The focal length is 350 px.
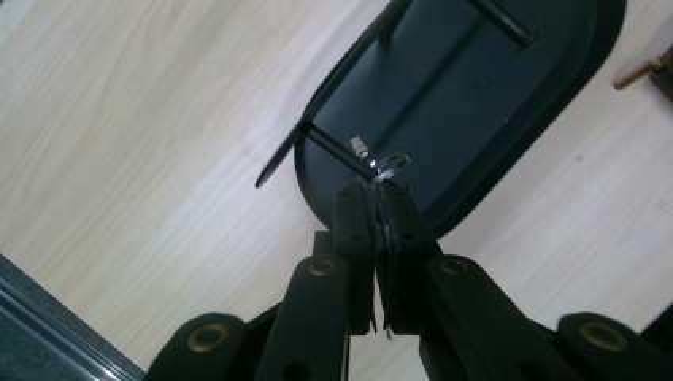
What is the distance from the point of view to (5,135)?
29.1 cm

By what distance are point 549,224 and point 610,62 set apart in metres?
0.142

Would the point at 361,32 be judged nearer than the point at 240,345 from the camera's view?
No

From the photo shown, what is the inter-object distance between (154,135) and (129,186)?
0.050 meters

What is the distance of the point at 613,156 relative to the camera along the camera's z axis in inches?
11.38

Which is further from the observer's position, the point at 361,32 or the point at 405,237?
the point at 361,32

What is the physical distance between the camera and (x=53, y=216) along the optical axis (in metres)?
0.298

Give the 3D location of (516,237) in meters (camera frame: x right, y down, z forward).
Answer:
(0.156, 0.040, 0.297)

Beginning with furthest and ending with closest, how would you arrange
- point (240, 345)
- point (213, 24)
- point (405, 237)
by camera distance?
1. point (213, 24)
2. point (405, 237)
3. point (240, 345)

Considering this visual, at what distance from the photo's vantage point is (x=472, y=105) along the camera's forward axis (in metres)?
0.285

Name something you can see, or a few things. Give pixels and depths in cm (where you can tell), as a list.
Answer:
- thin key ring (394, 164)
- peg (332, 148)
- tray (475, 88): 28.3 cm

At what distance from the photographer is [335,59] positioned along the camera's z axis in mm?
283

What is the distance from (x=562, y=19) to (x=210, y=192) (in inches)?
12.76

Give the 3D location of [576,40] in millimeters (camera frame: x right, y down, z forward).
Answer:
(196, -123, 278)

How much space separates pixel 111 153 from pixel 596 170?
0.412 meters

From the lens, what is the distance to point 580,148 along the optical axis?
28.9cm

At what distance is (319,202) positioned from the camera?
29.4 centimetres

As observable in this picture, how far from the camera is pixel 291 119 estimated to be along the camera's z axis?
28.9 centimetres
